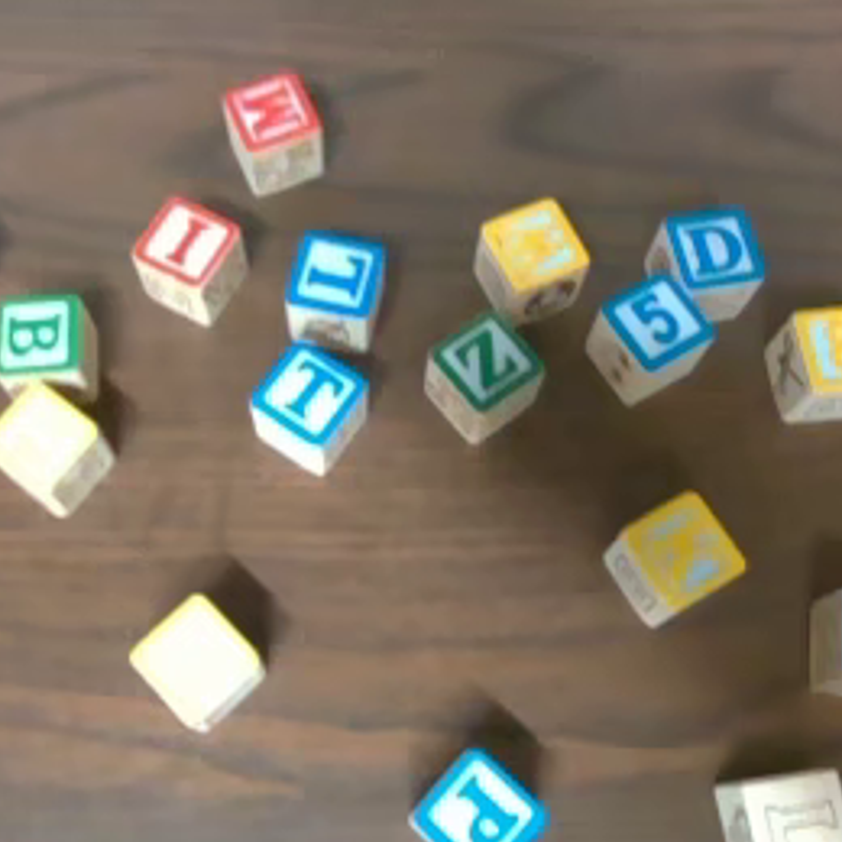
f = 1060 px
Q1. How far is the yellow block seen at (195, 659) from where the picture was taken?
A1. Around 12.9 inches

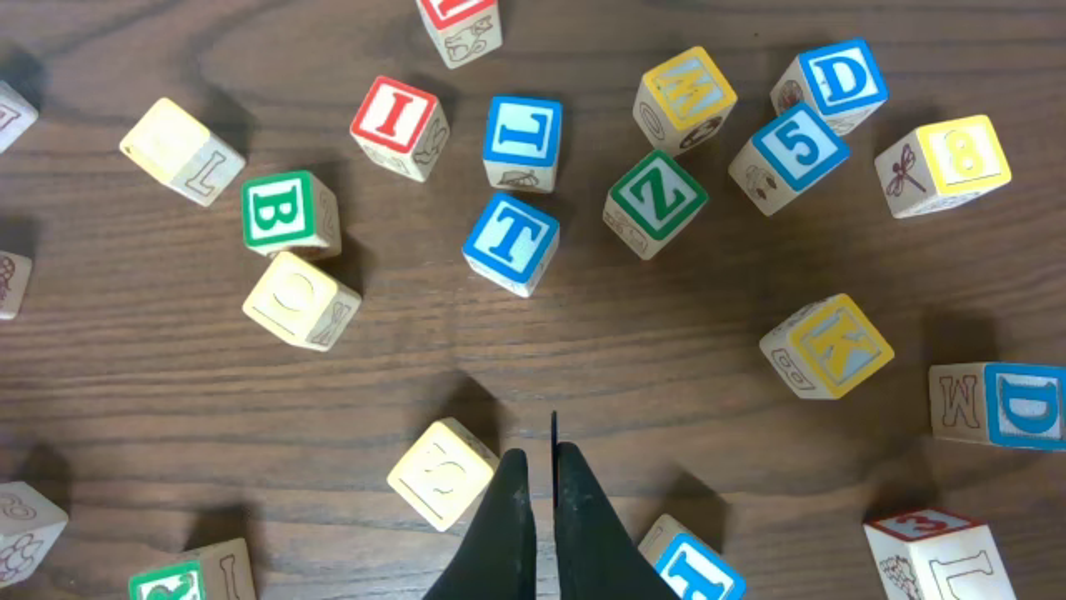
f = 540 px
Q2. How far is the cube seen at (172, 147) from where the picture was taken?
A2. Around 9.0 inches

